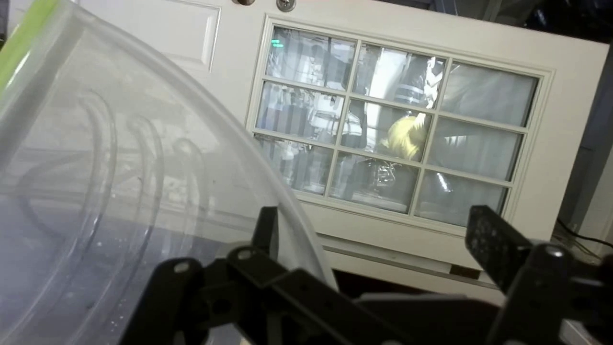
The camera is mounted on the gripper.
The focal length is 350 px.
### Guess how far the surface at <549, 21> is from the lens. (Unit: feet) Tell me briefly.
Measured from the camera, the surface at <549, 21> is 5.6 ft away.

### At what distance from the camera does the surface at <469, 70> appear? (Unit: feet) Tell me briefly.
In camera coordinates, the surface at <469, 70> has a depth of 3.9 ft.

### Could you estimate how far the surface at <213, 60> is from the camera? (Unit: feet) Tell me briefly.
The distance between the lens and the surface at <213, 60> is 4.0 ft.

